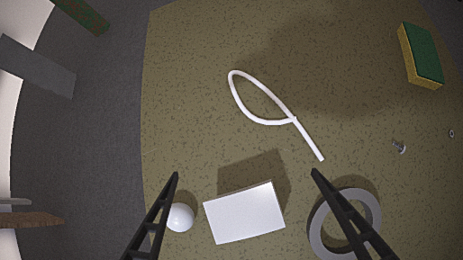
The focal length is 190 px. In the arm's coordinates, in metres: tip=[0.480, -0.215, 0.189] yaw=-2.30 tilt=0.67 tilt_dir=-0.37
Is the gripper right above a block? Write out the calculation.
Block: at (244, 212)
Going straight down, the gripper lands at: (259, 171)
Error right in the image ≈ -0.013 m
Error up in the image ≈ -0.044 m
Image right, in the arm's axes = (cos(yaw), sin(yaw)) = (cos(-2.30), sin(-2.30)) = (-0.666, -0.746)
Image up, in the arm's axes = (-sin(yaw), cos(yaw)) = (0.746, -0.666)
Move = error right × image right + error up × image up = -0.013 × (-0.666, -0.746) + (-0.044) × (0.746, -0.666) = (-0.024, 0.039) m
Goal = tip + move = (0.480, -0.215) + (-0.024, 0.039) = (0.456, -0.176) m
Distance to move = √((-0.024)² + 0.039²) = 0.046 m
Lined up (within 0.02 m)? 0.046 ≥ 0.02, so no
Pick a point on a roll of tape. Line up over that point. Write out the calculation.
Roll of tape: at (322, 210)
Going straight down, the gripper lands at: (259, 171)
Error right in the image ≈ 0.079 m
Error up in the image ≈ -0.054 m
Image right, in the arm's axes = (cos(yaw), sin(yaw)) = (cos(-2.30), sin(-2.30)) = (-0.666, -0.746)
Image up, in the arm's axes = (-sin(yaw), cos(yaw)) = (0.746, -0.666)
Move = error right × image right + error up × image up = 0.079 × (-0.666, -0.746) + (-0.054) × (0.746, -0.666) = (-0.093, -0.023) m
Goal = tip + move = (0.480, -0.215) + (-0.093, -0.023) = (0.387, -0.238) m
Distance to move = √((-0.093)² + (-0.023)²) = 0.096 m
Lined up to begin with (within 0.02 m)? 0.096 ≥ 0.02, so no
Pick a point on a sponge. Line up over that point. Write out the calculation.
Sponge: at (420, 56)
Going straight down, the gripper lands at: (259, 171)
Error right in the image ≈ 0.295 m
Error up in the image ≈ 0.153 m
Image right, in the arm's axes = (cos(yaw), sin(yaw)) = (cos(-2.30), sin(-2.30)) = (-0.666, -0.746)
Image up, in the arm's axes = (-sin(yaw), cos(yaw)) = (0.746, -0.666)
Move = error right × image right + error up × image up = 0.295 × (-0.666, -0.746) + 0.153 × (0.746, -0.666) = (-0.082, -0.322) m
Goal = tip + move = (0.480, -0.215) + (-0.082, -0.322) = (0.398, -0.537) m
Distance to move = √((-0.082)² + (-0.322)²) = 0.332 m
Lined up to begin with (within 0.02 m)? 0.332 ≥ 0.02, so no
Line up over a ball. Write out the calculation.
Ball: at (180, 217)
Going straight down, the gripper lands at: (259, 171)
Error right in the image ≈ -0.098 m
Error up in the image ≈ -0.061 m
Image right, in the arm's axes = (cos(yaw), sin(yaw)) = (cos(-2.30), sin(-2.30)) = (-0.666, -0.746)
Image up, in the arm's axes = (-sin(yaw), cos(yaw)) = (0.746, -0.666)
Move = error right × image right + error up × image up = -0.098 × (-0.666, -0.746) + (-0.061) × (0.746, -0.666) = (0.020, 0.114) m
Goal = tip + move = (0.480, -0.215) + (0.020, 0.114) = (0.500, -0.101) m
Distance to move = √(0.020² + 0.114²) = 0.116 m
Lined up to begin with (within 0.02 m)? 0.116 ≥ 0.02, so no
